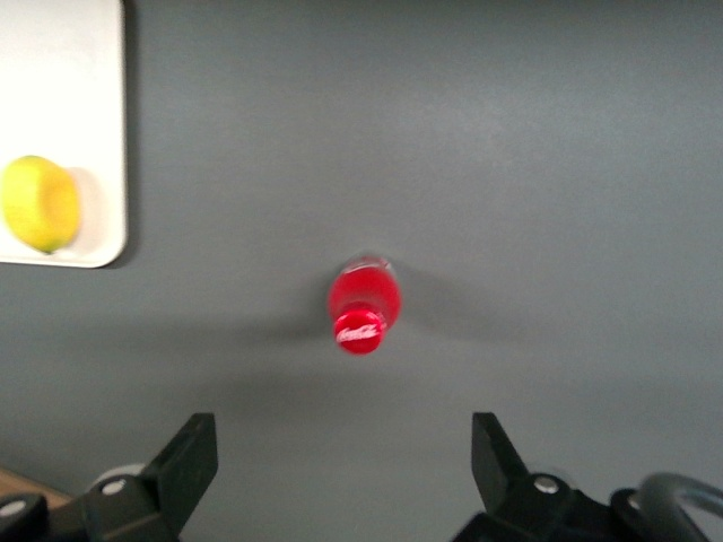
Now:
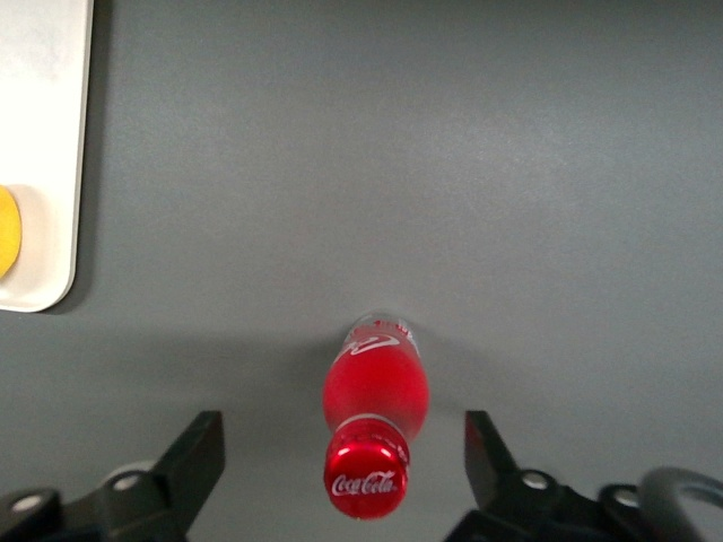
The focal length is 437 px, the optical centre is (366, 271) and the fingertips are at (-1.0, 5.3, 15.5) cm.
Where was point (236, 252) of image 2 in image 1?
[250, 212]
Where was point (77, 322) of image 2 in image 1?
[129, 274]
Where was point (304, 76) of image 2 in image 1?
[297, 68]
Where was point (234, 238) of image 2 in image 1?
[248, 201]
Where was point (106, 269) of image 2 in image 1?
[150, 230]
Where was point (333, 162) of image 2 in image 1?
[324, 137]
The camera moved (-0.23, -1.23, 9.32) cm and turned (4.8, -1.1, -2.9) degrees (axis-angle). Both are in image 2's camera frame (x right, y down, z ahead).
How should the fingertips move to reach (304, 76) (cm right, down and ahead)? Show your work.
Same point in image 1: (297, 68)
Lens distortion: small
Corrected for the turn = (297, 68) rotated by (-4.8, 1.1, 2.9) degrees = (317, 109)
Parallax in y = 109 - 76 = 33 px
Pixels from centre = 109 - 271 = -162 px
Depth = (focal length × move down - pixels from centre × move ahead) / parallax = (437 × (-1.23) - (-162) × 9.32) / 33 = (-537.51 - (-1509.84)) / 33 = 972.33 / 33 = 29.5 cm
Right of the camera = (x - centre x) × depth / focal length = (304 - 366) × 29.5 / 437 = -4.2 cm
Down from the camera = (y - centre y) × depth / focal length = (76 - 271) × 29.5 / 437 = -13.2 cm
From the fingertips = (right, down, depth) - fingertips = (-4.2, -13.2, 29.5) - (-1.0, 5.3, 15.5) = (-3.2, -18.5, 14.0) cm
Between the fingers? no
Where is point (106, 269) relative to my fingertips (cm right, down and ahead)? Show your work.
Same point in image 1: (150, 230)
Lens distortion: small
Corrected for the turn = (150, 230) rotated by (-4.8, 1.1, 2.9) degrees = (163, 256)
Parallax in x = 163 - 106 = 57 px
Pixels from centre = 163 - 366 = -203 px
Depth = (focal length × move right - pixels from centre × move ahead) / parallax = (437 × (-0.23) - (-203) × 9.32) / 57 = (-100.51 - (-1891.96)) / 57 = 1791.45 / 57 = 31.4 cm
Right of the camera ≈ -18.9 cm
Down from the camera ≈ -0.2 cm
From the fingertips = (right, down, depth) - fingertips = (-18.9, -0.2, 31.4) - (-1.0, 5.3, 15.5) = (-17.9, -5.5, 15.9) cm
Between the fingers? no
